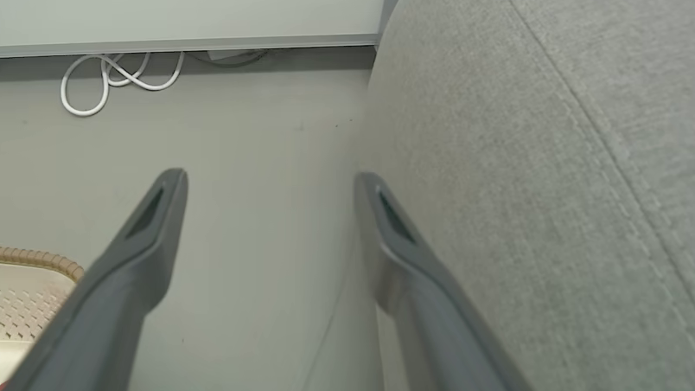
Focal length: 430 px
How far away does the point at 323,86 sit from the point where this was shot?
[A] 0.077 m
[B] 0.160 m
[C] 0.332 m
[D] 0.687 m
[D] 0.687 m
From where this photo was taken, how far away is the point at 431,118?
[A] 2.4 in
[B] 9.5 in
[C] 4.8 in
[B] 9.5 in
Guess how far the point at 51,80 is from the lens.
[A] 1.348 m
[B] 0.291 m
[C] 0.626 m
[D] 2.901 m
[C] 0.626 m
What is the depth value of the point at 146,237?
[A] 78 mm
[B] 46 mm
[A] 78 mm
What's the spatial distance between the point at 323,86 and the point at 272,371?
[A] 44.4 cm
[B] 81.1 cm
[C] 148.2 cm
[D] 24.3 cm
[A] 44.4 cm
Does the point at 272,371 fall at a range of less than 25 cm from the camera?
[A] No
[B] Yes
[A] No
